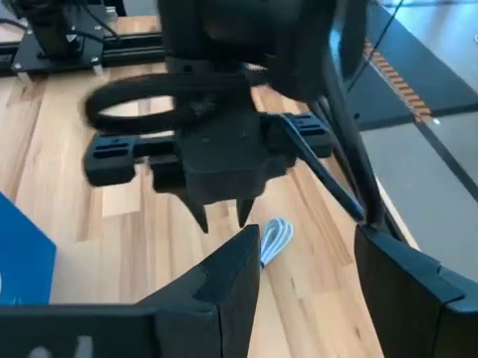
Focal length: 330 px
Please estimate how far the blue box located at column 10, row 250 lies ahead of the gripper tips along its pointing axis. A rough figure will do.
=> 13 cm.
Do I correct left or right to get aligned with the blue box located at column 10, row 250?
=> I'm going with left.
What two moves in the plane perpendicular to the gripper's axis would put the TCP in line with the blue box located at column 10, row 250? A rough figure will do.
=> It's 23 cm left and 9 cm down.
